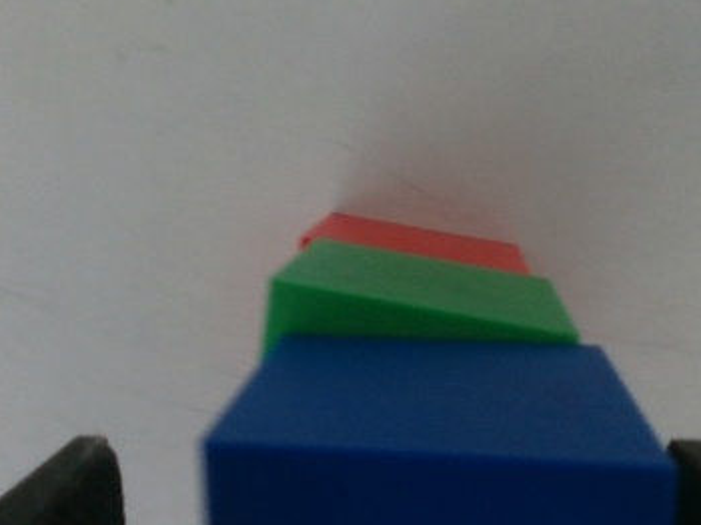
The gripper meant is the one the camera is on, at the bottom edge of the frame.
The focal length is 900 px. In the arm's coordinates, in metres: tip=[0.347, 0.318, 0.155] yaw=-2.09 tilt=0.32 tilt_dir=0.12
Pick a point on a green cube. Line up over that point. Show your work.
Green cube: at (353, 291)
Going straight down, the gripper lands at: (382, 504)
Error right in the picture ≈ -0.012 m
Error up in the picture ≈ 0.022 m
Picture right, in the arm's axes = (cos(yaw), sin(yaw)) = (cos(-2.09), sin(-2.09)) = (-0.496, -0.868)
Picture up, in the arm's axes = (-sin(yaw), cos(yaw)) = (0.868, -0.496)
Move = error right × picture right + error up × picture up = -0.012 × (-0.496, -0.868) + 0.022 × (0.868, -0.496) = (0.025, 0.000) m
New position = tip + move = (0.347, 0.318) + (0.025, 0.000) = (0.372, 0.318) m
Length of the move = √(0.025² + 0.000²) = 0.025 m
Lined up to begin with (within 0.02 m)? 0.025 ≥ 0.02, so no
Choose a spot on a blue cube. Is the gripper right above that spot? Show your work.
Blue cube: at (441, 473)
Going straight down, the gripper lands at: (382, 504)
Error right in the picture ≈ 0.008 m
Error up in the picture ≈ 0.007 m
Picture right, in the arm's axes = (cos(yaw), sin(yaw)) = (cos(-2.09), sin(-2.09)) = (-0.496, -0.868)
Picture up, in the arm's axes = (-sin(yaw), cos(yaw)) = (0.868, -0.496)
Move = error right × picture right + error up × picture up = 0.008 × (-0.496, -0.868) + 0.007 × (0.868, -0.496) = (0.002, -0.010) m
New position = tip + move = (0.347, 0.318) + (0.002, -0.010) = (0.349, 0.308) m
Length of the move = √(0.002² + (-0.010)²) = 0.010 m
Lined up (within 0.02 m)? 0.010 < 0.02, so yes
